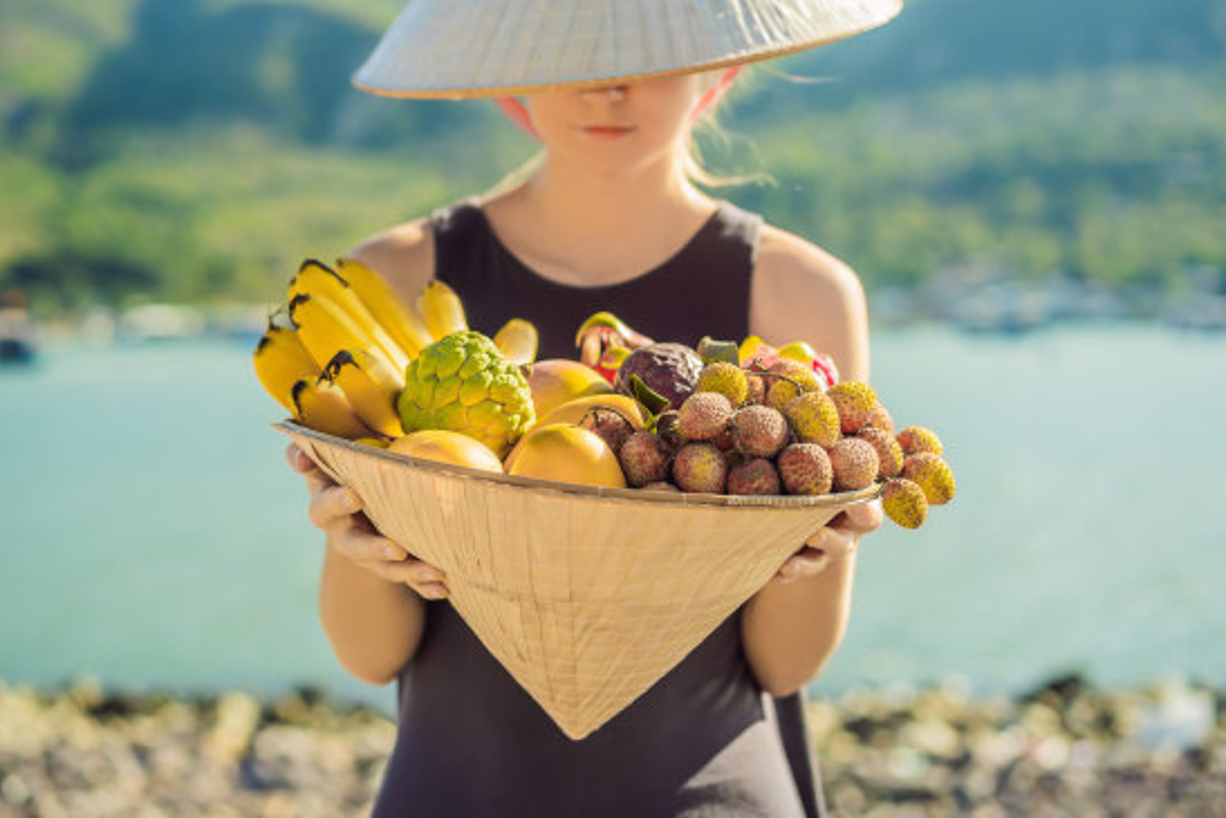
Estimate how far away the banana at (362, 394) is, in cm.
118.8
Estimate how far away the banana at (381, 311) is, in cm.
136.8
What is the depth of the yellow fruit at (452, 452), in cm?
102.2
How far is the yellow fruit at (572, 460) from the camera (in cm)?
99.2
